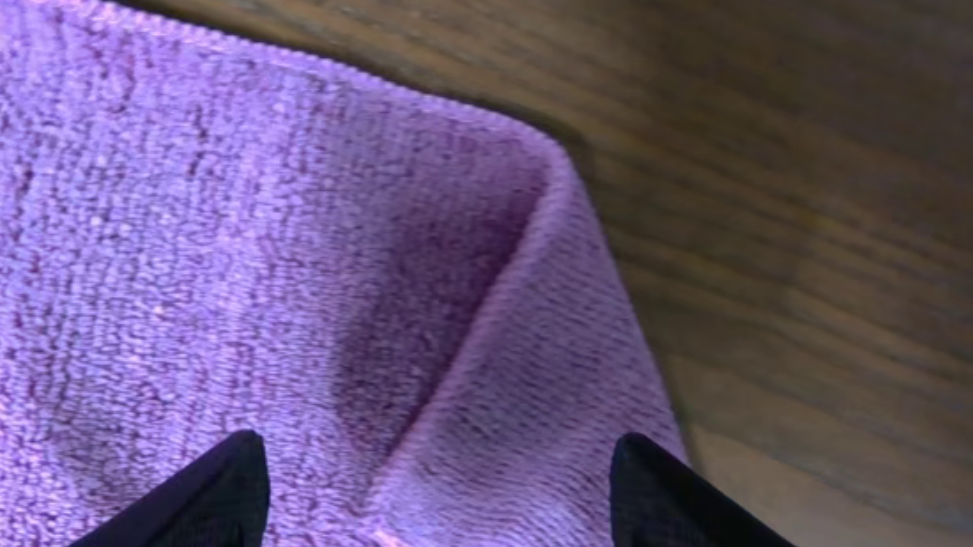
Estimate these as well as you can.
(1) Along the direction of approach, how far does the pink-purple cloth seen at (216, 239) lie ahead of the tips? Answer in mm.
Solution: 41 mm
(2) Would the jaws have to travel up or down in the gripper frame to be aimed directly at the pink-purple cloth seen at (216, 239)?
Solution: up
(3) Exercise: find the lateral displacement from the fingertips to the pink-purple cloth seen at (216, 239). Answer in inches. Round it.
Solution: left by 2 in
